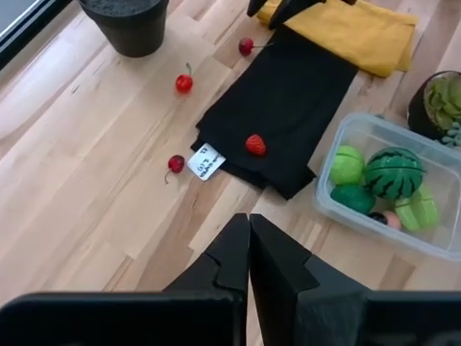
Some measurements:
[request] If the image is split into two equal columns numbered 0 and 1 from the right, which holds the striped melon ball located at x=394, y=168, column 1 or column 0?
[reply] Column 0.
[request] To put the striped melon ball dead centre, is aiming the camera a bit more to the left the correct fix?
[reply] No.
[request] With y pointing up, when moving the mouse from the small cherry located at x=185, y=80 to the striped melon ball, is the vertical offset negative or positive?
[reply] Negative.
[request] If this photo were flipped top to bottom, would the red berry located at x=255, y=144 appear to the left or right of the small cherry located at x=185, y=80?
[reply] Right.
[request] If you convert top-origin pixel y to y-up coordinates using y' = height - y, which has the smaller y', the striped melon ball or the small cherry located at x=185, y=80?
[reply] The striped melon ball.
